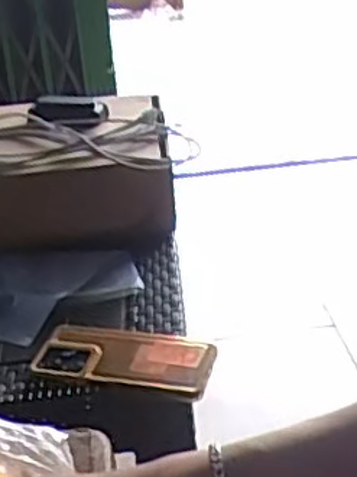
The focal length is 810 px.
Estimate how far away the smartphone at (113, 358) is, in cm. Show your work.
Edge pixels: (43, 343), (212, 371)
Real size parallel to the image plane: about 16.8 cm
Size in pixels = sqrt((212 - 43)^2 + (371 - 343)^2) = 171 px
Depth = focal length * real size / size in pixels = 810 * 16.8 / 171 = 79.6 cm
